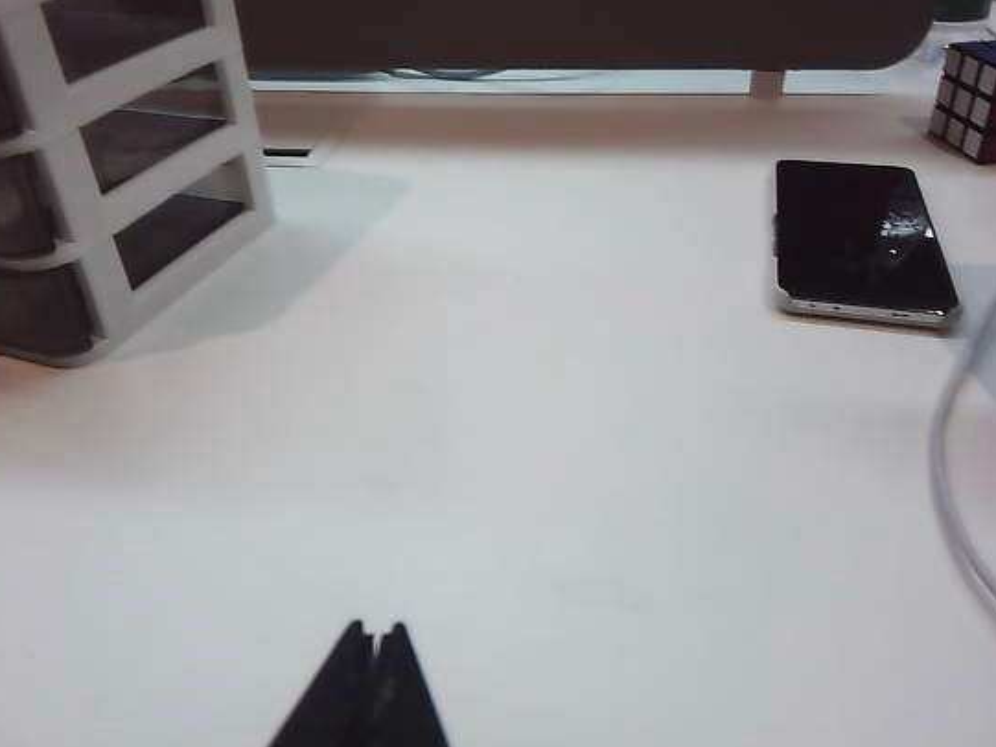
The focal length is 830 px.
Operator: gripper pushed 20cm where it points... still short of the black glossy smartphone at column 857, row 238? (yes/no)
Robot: yes
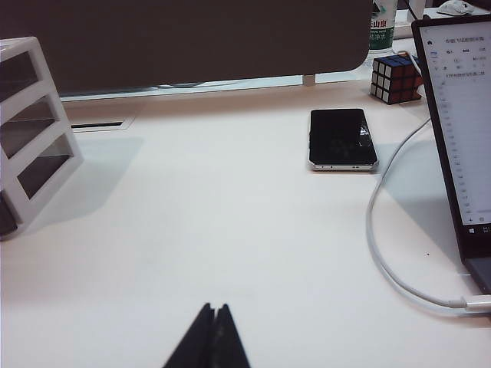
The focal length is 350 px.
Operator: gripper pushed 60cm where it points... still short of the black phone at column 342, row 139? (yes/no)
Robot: no
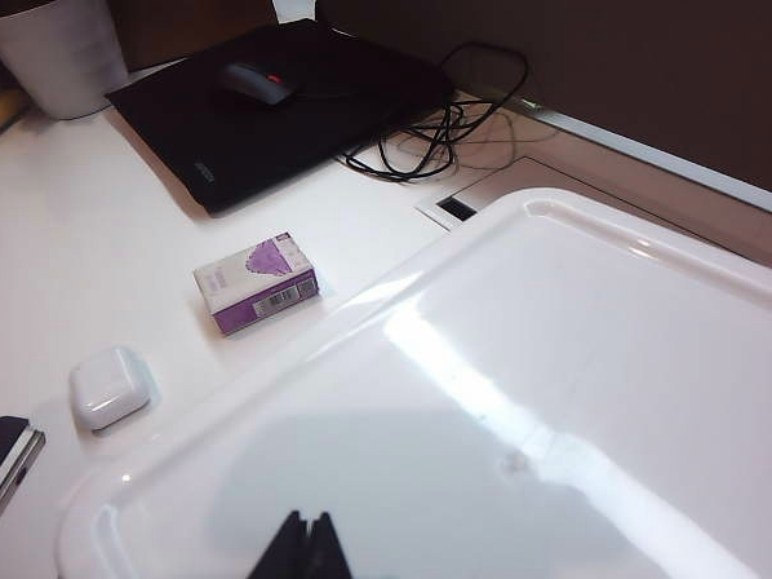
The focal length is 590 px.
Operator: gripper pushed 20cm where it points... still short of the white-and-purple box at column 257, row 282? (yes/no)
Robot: yes
